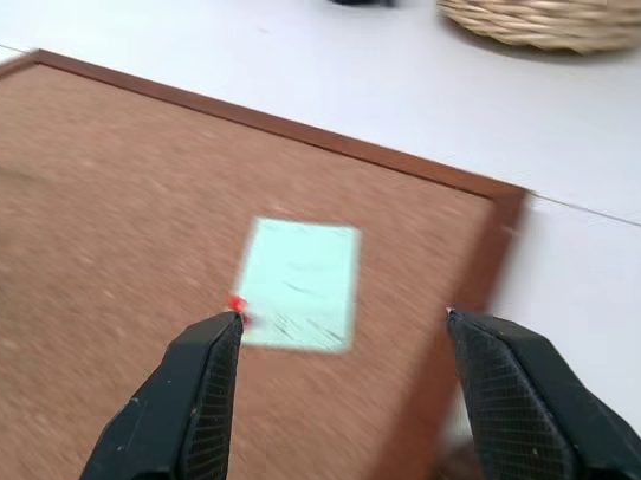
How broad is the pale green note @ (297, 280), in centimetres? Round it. 5 centimetres
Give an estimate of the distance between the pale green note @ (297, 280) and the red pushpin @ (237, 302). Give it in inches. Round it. 1 inch
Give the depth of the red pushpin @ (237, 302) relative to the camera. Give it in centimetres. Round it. 19 centimetres
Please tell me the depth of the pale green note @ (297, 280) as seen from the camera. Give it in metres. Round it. 0.20 metres
